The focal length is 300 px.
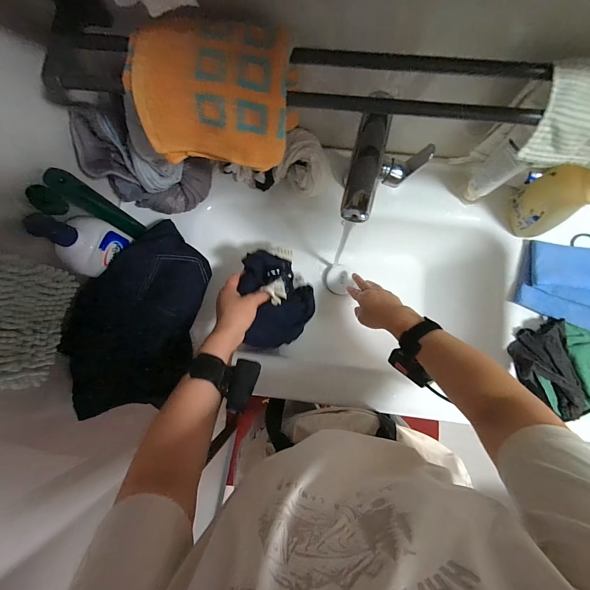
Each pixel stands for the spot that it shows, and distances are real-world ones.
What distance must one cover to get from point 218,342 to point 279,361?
8.00 inches

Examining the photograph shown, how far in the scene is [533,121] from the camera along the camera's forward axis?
31.3 centimetres

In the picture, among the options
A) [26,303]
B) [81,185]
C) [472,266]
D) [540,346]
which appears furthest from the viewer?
[472,266]

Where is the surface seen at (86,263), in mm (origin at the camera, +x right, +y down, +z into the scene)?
(-311, -46, 449)

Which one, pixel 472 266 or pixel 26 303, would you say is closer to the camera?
pixel 26 303

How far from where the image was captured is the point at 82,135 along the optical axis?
17.29 inches

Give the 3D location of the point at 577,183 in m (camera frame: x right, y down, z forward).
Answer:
(0.383, -0.151, 0.409)

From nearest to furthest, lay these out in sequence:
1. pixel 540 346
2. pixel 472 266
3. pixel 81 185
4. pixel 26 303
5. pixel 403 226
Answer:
pixel 26 303 < pixel 81 185 < pixel 540 346 < pixel 472 266 < pixel 403 226

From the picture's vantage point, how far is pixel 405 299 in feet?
2.182

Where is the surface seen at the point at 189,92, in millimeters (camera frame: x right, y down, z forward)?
(-112, -215, 321)

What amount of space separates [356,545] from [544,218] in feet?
1.717

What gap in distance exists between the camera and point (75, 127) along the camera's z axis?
43.0cm

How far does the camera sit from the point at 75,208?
0.428 meters

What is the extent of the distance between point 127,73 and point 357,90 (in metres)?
0.381

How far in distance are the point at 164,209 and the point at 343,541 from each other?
532 millimetres

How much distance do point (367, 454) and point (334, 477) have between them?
6.5 centimetres

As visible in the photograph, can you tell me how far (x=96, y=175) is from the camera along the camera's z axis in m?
0.462

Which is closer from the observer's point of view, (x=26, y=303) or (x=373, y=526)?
(x=373, y=526)

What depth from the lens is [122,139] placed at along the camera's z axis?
0.459 metres

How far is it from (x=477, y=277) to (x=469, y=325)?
92mm

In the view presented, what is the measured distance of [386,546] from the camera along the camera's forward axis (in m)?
0.206

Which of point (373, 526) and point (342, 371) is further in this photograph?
point (342, 371)

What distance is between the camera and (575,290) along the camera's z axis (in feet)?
1.620
